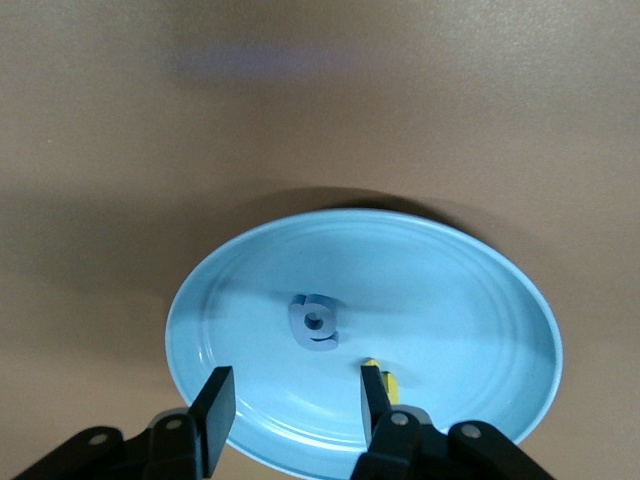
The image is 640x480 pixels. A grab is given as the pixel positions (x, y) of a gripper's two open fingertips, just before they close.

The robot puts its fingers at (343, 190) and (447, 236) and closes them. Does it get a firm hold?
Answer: No

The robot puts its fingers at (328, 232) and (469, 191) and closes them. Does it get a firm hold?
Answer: No

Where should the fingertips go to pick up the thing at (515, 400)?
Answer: [[387, 250], [411, 173]]

